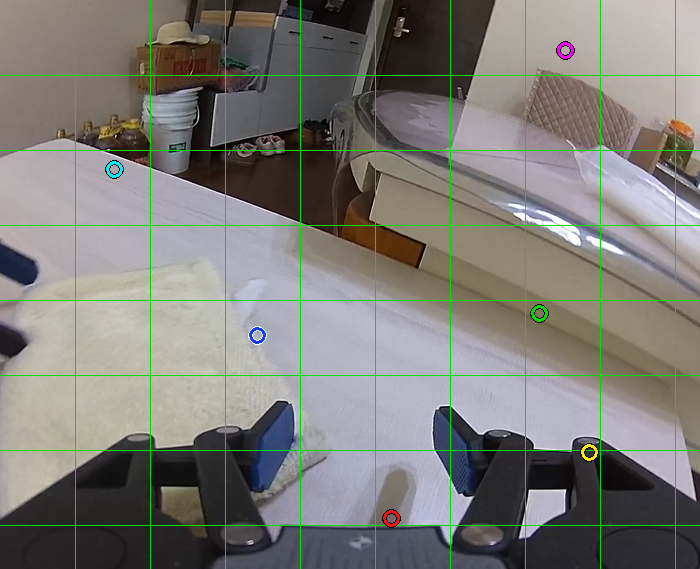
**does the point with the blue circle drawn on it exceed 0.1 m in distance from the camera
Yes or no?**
yes

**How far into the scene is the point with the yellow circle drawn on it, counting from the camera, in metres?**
0.07 m

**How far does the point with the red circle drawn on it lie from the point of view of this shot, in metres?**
0.15 m

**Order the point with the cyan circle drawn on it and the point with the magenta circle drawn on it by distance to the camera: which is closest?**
the point with the cyan circle drawn on it

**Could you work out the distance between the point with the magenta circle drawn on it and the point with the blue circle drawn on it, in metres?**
1.70 m

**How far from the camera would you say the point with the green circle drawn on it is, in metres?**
0.29 m

